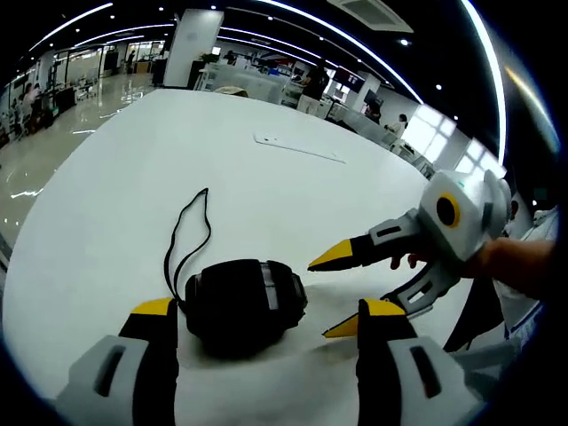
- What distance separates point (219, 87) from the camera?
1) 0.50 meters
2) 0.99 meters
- 2
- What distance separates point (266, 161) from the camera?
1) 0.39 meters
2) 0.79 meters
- 1
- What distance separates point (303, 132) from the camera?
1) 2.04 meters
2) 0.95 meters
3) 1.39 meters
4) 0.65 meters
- 4
